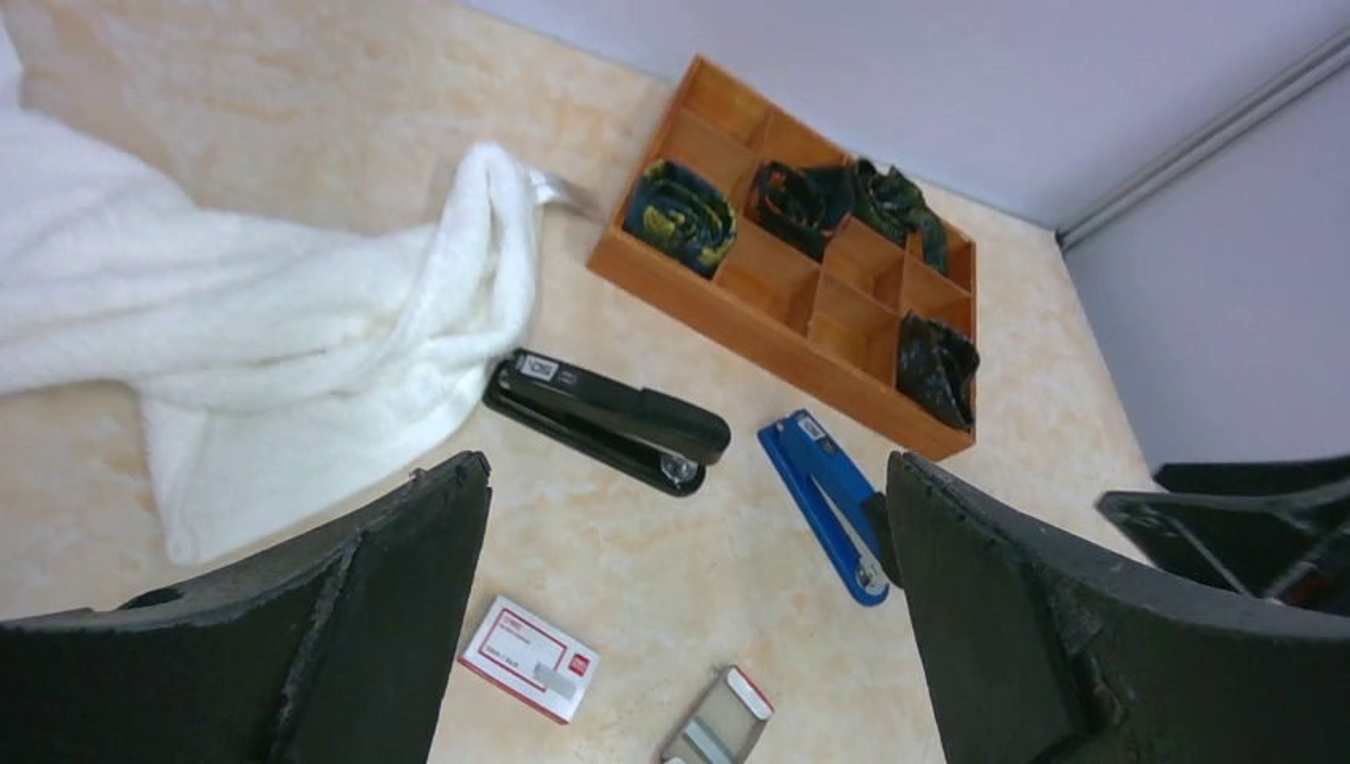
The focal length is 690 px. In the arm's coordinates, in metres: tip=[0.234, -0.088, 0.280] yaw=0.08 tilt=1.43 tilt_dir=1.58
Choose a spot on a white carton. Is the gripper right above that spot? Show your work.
White carton: pixel (522, 653)
Where the gripper would land: (453, 660)
Error right in the picture ~ 0.033 m
Error up in the picture ~ 0.004 m
Picture right, in the arm's axes = (cos(yaw), sin(yaw)) = (cos(0.08), sin(0.08)) = (0.997, 0.080)
Picture up, in the arm's axes = (-sin(yaw), cos(yaw)) = (-0.080, 0.997)
Move = error right * picture right + error up * picture up = 0.033 * (0.997, 0.080) + 0.004 * (-0.080, 0.997) = (0.033, 0.007) m
Goal = tip + move = (0.234, -0.088) + (0.033, 0.007) = (0.267, -0.081) m
Distance to move = sqrt(0.033**2 + 0.007**2) = 0.034 m
Lined up (within 0.02 m)? 0.034 >= 0.02, so no
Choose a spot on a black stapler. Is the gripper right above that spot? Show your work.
Black stapler: pixel (648, 433)
Where the gripper would land: (453, 660)
Error right in the picture ~ 0.087 m
Error up in the picture ~ 0.132 m
Picture right, in the arm's axes = (cos(yaw), sin(yaw)) = (cos(0.08), sin(0.08)) = (0.997, 0.080)
Picture up, in the arm's axes = (-sin(yaw), cos(yaw)) = (-0.080, 0.997)
Move = error right * picture right + error up * picture up = 0.087 * (0.997, 0.080) + 0.132 * (-0.080, 0.997) = (0.076, 0.139) m
Goal = tip + move = (0.234, -0.088) + (0.076, 0.139) = (0.310, 0.051) m
Distance to move = sqrt(0.076**2 + 0.139**2) = 0.158 m
Lined up (within 0.02 m)? 0.158 >= 0.02, so no
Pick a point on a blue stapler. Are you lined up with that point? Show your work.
Blue stapler: pixel (831, 492)
Where the gripper would land: (453, 660)
Error right in the picture ~ 0.238 m
Error up in the picture ~ 0.127 m
Picture right, in the arm's axes = (cos(yaw), sin(yaw)) = (cos(0.08), sin(0.08)) = (0.997, 0.080)
Picture up, in the arm's axes = (-sin(yaw), cos(yaw)) = (-0.080, 0.997)
Move = error right * picture right + error up * picture up = 0.238 * (0.997, 0.080) + 0.127 * (-0.080, 0.997) = (0.227, 0.146) m
Goal = tip + move = (0.234, -0.088) + (0.227, 0.146) = (0.461, 0.058) m
Distance to move = sqrt(0.227**2 + 0.146**2) = 0.270 m
Lined up (within 0.02 m)? 0.270 >= 0.02, so no
